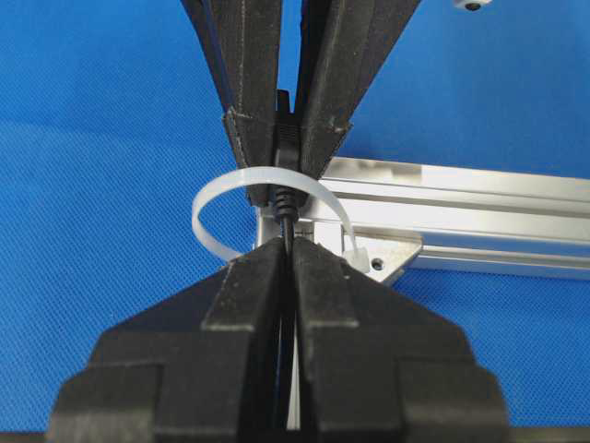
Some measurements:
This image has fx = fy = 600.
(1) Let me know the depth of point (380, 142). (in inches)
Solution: around 10.6 in
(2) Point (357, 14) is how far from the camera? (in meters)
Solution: around 0.133 m
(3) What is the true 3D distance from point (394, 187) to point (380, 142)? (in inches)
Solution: around 2.3 in
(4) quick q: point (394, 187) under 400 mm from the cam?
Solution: yes
